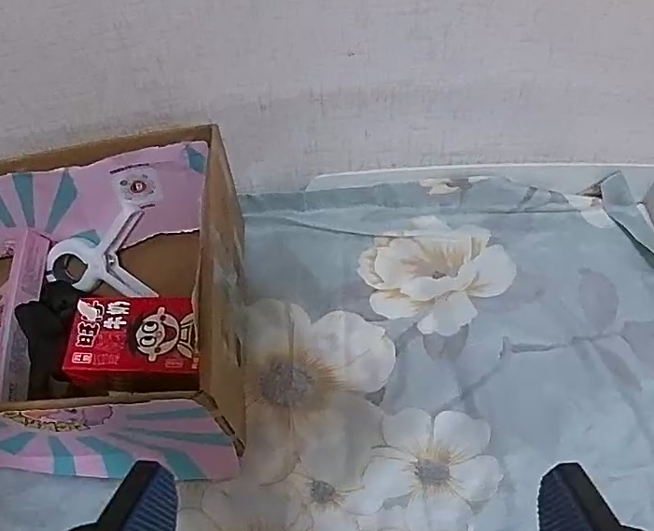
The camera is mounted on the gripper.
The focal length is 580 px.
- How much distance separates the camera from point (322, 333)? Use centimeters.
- Approx. 35.7 centimetres.
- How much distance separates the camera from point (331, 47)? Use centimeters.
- Approx. 29.7 centimetres.
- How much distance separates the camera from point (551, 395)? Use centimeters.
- Approx. 32.2 centimetres.
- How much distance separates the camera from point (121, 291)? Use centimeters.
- Approx. 36.6 centimetres.
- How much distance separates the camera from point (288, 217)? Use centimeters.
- Approx. 40.5 centimetres.
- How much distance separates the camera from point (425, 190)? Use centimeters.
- Approx. 38.4 centimetres.
